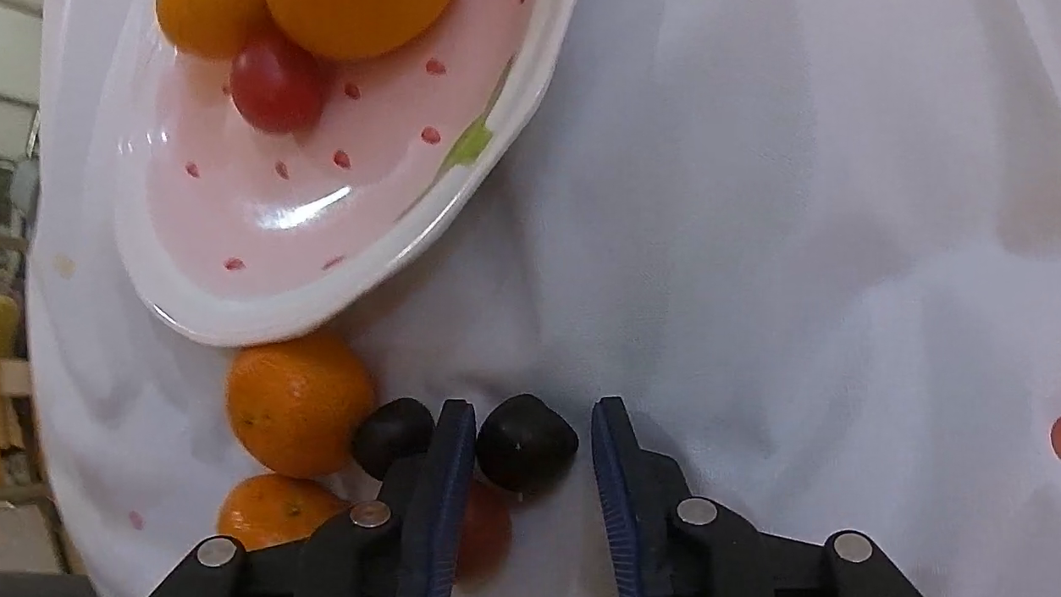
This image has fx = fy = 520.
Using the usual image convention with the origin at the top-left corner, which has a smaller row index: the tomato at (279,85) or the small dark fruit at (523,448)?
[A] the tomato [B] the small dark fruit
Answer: A
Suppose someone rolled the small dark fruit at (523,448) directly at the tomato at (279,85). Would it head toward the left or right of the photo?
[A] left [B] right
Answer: A
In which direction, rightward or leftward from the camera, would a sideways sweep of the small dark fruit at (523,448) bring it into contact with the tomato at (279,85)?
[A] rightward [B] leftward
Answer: B
